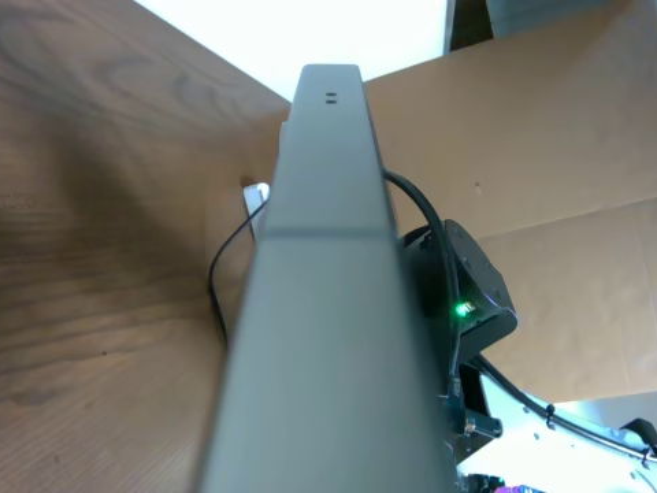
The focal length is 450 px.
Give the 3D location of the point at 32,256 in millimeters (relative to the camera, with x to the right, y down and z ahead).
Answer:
(-197, 7, 298)

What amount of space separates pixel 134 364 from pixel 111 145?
0.637 ft

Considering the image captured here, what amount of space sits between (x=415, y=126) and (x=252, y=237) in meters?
0.532

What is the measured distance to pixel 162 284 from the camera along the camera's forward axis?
0.426 metres

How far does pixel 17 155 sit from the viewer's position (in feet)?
1.002

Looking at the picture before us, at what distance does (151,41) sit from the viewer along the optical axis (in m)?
0.512

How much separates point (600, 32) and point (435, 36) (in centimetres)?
34.2

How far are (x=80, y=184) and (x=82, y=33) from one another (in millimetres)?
150

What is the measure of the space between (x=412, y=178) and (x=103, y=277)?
2.561 feet

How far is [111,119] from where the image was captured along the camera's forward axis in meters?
0.411

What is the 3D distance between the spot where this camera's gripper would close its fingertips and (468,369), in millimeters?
230

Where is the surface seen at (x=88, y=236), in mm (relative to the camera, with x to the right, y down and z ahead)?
(-187, -8, 350)

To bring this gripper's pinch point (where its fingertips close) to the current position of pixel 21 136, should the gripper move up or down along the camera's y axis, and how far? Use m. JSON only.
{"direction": "up", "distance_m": 0.111}

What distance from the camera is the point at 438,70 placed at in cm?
97.5

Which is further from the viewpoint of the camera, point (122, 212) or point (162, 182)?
point (162, 182)

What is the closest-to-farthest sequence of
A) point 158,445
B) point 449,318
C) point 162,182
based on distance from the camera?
1. point 449,318
2. point 158,445
3. point 162,182

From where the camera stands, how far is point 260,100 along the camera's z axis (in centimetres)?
84.9

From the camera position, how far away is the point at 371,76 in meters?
0.995

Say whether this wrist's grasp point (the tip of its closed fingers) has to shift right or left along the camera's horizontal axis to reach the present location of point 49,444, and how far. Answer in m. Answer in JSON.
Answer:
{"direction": "left", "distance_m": 0.175}

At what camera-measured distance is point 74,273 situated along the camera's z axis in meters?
0.329

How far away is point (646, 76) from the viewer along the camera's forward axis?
0.868 meters

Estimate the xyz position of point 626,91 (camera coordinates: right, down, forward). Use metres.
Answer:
(0.606, -0.316, 0.881)

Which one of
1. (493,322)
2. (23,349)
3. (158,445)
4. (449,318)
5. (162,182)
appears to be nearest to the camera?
(449,318)

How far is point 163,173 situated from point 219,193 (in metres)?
0.118

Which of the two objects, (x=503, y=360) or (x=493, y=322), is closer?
(x=493, y=322)

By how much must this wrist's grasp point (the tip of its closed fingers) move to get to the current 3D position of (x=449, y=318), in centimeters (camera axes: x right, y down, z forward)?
(5.6, 0.0, 11.4)

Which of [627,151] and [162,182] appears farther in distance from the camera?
[627,151]
